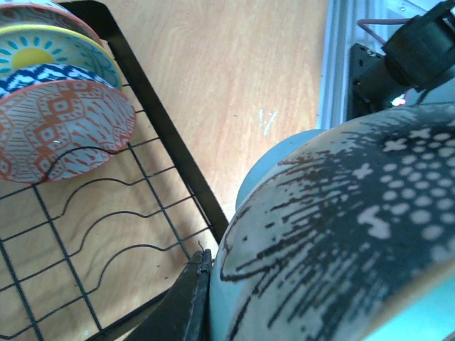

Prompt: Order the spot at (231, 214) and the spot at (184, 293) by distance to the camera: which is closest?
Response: the spot at (184, 293)

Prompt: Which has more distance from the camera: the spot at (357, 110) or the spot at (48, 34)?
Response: the spot at (357, 110)

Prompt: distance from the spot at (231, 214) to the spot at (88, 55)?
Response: 21.1cm

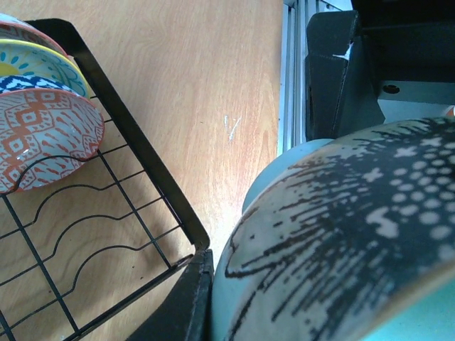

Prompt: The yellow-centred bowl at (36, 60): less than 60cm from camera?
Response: yes

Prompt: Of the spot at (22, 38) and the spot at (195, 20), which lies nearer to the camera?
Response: the spot at (22, 38)

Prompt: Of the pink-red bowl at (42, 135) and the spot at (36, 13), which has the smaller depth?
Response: the pink-red bowl at (42, 135)

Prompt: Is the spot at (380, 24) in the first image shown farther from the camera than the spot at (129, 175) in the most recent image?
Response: yes

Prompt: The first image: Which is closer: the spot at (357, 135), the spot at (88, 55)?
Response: the spot at (357, 135)

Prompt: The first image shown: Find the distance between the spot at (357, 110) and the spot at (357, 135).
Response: 41.0cm

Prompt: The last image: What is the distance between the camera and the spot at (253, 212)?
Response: 7.2cm

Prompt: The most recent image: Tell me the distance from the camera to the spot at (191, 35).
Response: 45.0cm

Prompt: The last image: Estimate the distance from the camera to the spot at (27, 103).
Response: 25.1cm

